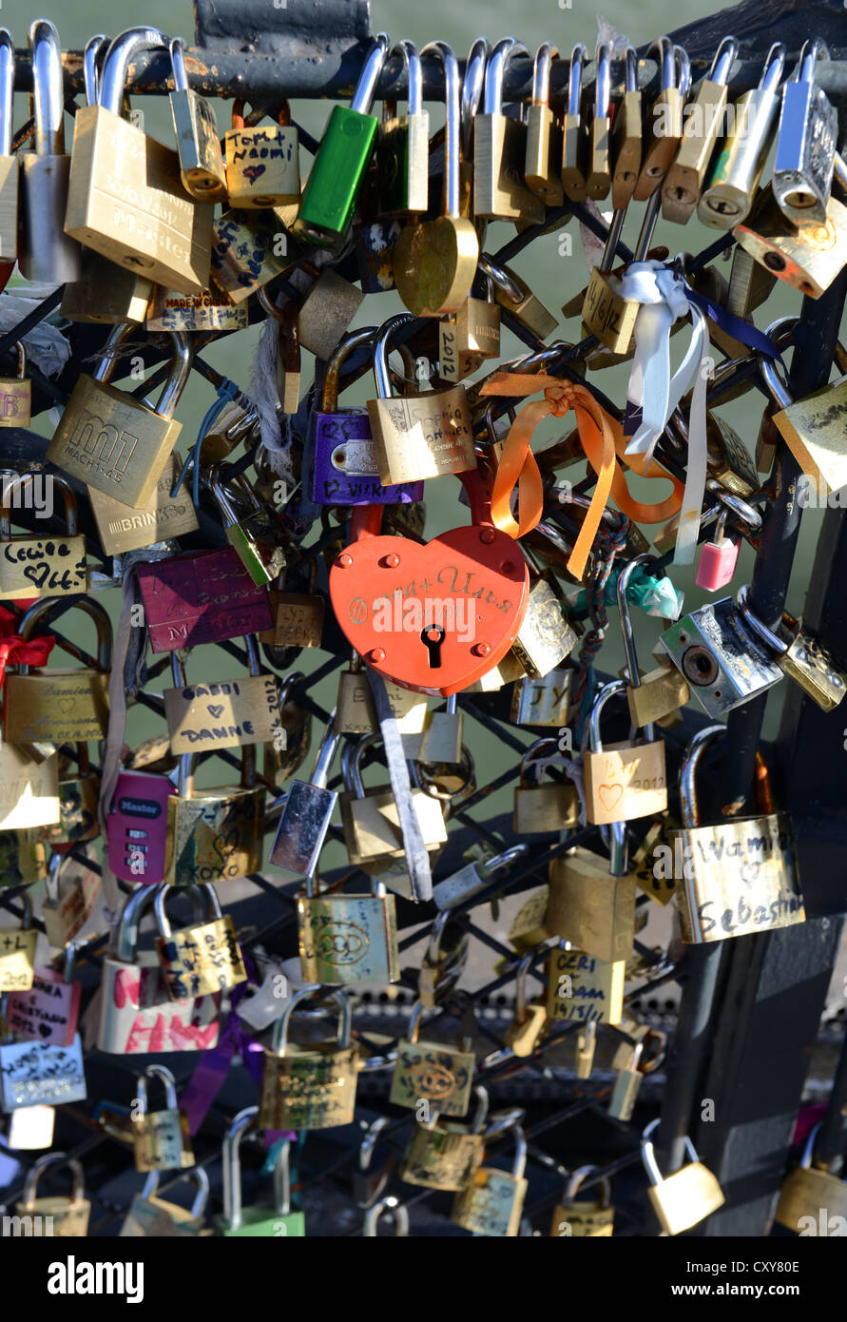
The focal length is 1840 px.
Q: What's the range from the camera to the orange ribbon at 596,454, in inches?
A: Roughly 29.6 inches.
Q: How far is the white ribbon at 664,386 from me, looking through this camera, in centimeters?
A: The white ribbon at 664,386 sits about 71.8 centimeters away.
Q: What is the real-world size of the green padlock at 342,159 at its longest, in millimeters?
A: It's 82 millimeters long.
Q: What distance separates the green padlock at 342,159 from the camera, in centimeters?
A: Its depth is about 68.4 centimeters.
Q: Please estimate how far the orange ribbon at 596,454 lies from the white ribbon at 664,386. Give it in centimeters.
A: Just about 4.7 centimeters.
